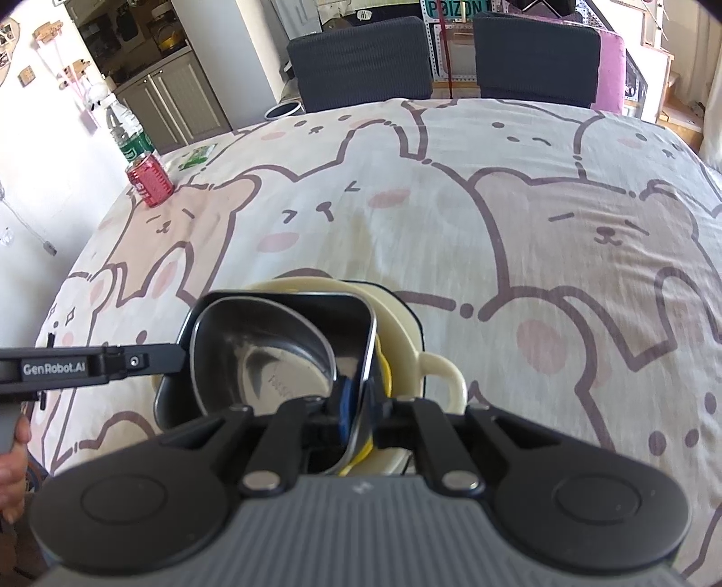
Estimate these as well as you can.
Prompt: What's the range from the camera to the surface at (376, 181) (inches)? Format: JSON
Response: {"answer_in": 15.8}

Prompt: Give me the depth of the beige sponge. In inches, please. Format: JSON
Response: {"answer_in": null}

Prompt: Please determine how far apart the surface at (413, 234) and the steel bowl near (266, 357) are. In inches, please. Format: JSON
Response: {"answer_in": 8.3}

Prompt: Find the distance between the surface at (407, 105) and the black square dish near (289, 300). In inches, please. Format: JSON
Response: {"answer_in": 18.6}

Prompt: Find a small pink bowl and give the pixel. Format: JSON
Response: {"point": null}

